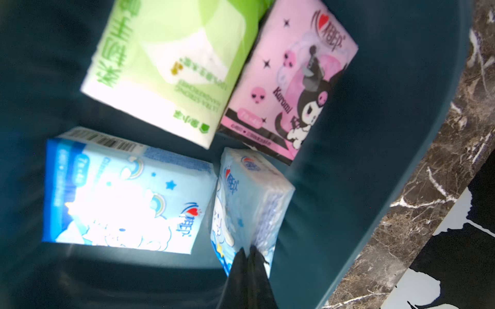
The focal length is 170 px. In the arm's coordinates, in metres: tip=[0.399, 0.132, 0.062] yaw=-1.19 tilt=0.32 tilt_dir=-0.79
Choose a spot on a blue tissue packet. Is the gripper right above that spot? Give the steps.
Blue tissue packet: at (129, 194)
Where the gripper would land: (237, 230)
Offset right in the picture ≈ -0.055 m
Offset up in the picture ≈ 0.035 m
Picture right, in the arm's axes = (cos(yaw), sin(yaw)) = (cos(-1.19), sin(-1.19)) = (0.372, -0.928)
Picture up, in the arm's axes = (-sin(yaw), cos(yaw)) = (0.928, 0.372)
Move = offset right * picture right + offset up * picture up = -0.055 * (0.372, -0.928) + 0.035 * (0.928, 0.372) = (0.012, 0.064) m
Target = tip + move = (0.399, 0.132) + (0.012, 0.064) = (0.411, 0.196) m
Distance to move = sqrt(0.012^2 + 0.064^2) = 0.065 m
Lined up (within 0.02 m)? 0.065 >= 0.02, so no
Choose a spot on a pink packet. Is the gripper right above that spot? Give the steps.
Pink packet: at (305, 50)
Where the gripper would land: (237, 230)
Offset right in the picture ≈ 0.032 m
Offset up in the picture ≈ 0.097 m
Picture right, in the arm's axes = (cos(yaw), sin(yaw)) = (cos(-1.19), sin(-1.19)) = (0.372, -0.928)
Picture up, in the arm's axes = (-sin(yaw), cos(yaw)) = (0.928, 0.372)
Move = offset right * picture right + offset up * picture up = 0.032 * (0.372, -0.928) + 0.097 * (0.928, 0.372) = (0.102, 0.006) m
Target = tip + move = (0.399, 0.132) + (0.102, 0.006) = (0.501, 0.138) m
Distance to move = sqrt(0.102^2 + 0.006^2) = 0.102 m
Lined up (within 0.02 m)? 0.102 >= 0.02, so no
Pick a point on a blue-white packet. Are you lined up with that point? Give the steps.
Blue-white packet: at (255, 191)
Where the gripper would land: (237, 230)
Offset right in the picture ≈ 0.004 m
Offset up in the picture ≈ 0.037 m
Picture right, in the arm's axes = (cos(yaw), sin(yaw)) = (cos(-1.19), sin(-1.19)) = (0.372, -0.928)
Picture up, in the arm's axes = (-sin(yaw), cos(yaw)) = (0.928, 0.372)
Move = offset right * picture right + offset up * picture up = 0.004 * (0.372, -0.928) + 0.037 * (0.928, 0.372) = (0.036, 0.010) m
Target = tip + move = (0.399, 0.132) + (0.036, 0.010) = (0.435, 0.142) m
Distance to move = sqrt(0.036^2 + 0.010^2) = 0.037 m
Lined up (within 0.02 m)? 0.037 >= 0.02, so no
